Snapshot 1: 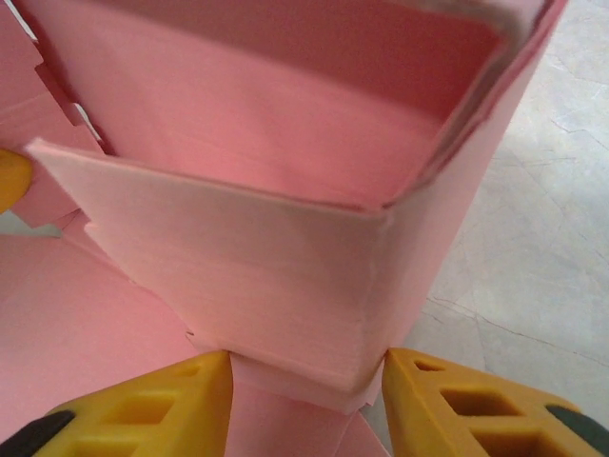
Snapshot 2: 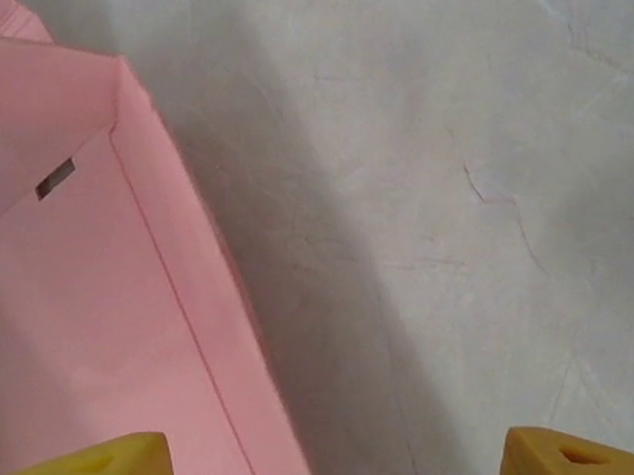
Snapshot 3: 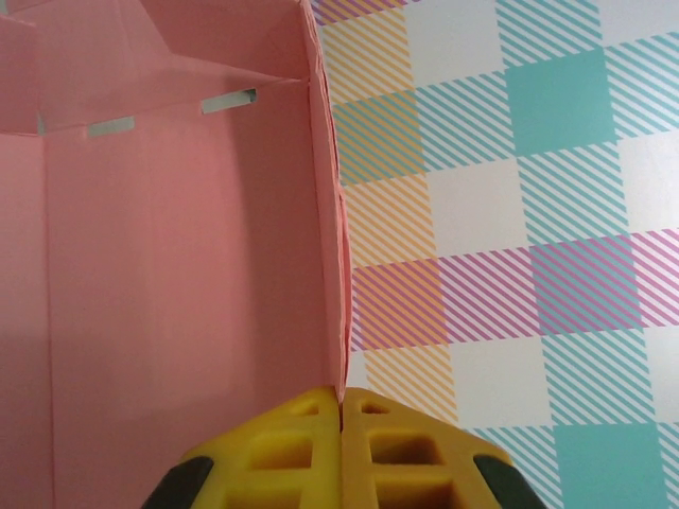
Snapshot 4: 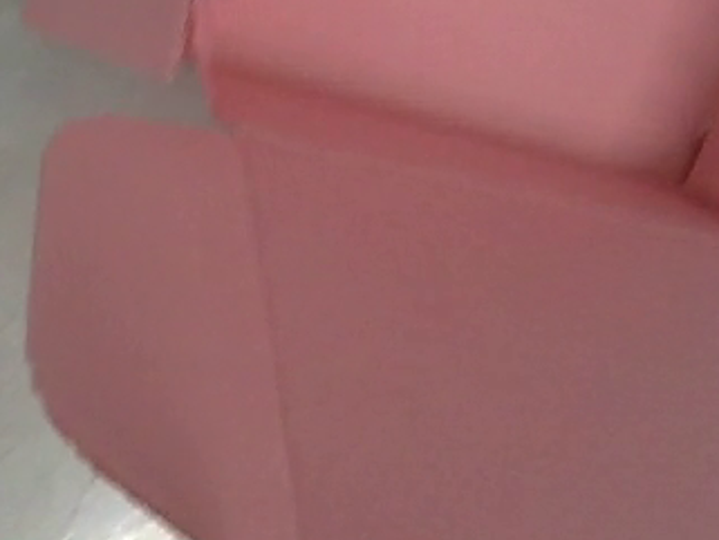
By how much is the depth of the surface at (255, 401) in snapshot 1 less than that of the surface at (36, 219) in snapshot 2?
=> 7.8 cm.
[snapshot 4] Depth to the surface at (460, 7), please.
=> Roughly 22.0 cm.
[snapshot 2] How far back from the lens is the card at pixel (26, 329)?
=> Roughly 20.5 cm.
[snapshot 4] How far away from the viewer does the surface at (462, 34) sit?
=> Roughly 22.3 cm.
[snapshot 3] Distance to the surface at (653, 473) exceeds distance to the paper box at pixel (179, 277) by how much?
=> Roughly 24.9 cm.
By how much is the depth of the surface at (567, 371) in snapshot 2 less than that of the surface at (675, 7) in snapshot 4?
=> 10.5 cm.
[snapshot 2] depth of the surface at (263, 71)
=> Roughly 16.9 cm.
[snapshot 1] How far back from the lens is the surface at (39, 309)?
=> Roughly 14.7 cm.
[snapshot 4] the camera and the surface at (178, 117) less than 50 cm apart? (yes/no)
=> Yes.
